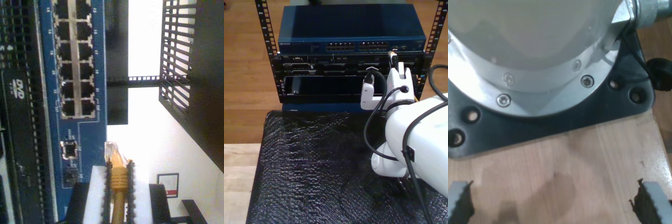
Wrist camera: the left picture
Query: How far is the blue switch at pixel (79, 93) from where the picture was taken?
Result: 0.216 m
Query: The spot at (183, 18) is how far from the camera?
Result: 0.491 m
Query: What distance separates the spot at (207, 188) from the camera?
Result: 4.789 m
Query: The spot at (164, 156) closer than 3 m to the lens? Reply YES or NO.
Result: NO
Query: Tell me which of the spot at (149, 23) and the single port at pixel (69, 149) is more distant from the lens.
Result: the spot at (149, 23)
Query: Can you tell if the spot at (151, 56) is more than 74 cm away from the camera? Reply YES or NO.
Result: YES
